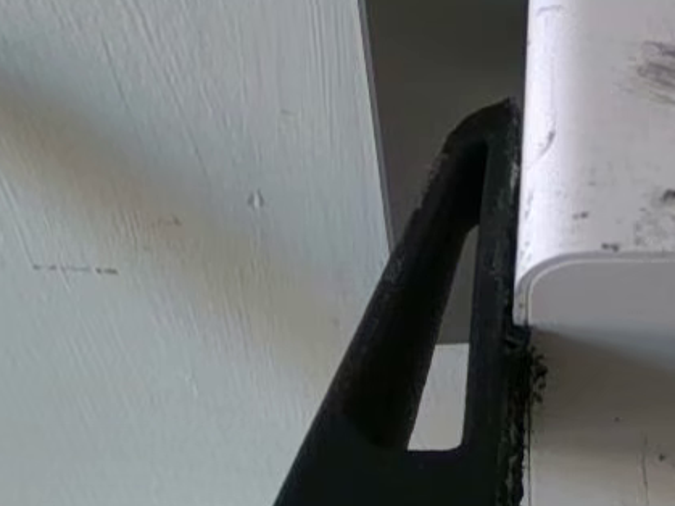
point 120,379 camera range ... 19 cm
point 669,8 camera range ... 10 cm
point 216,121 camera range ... 15 cm
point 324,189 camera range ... 15 cm
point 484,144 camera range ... 12 cm
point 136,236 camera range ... 16 cm
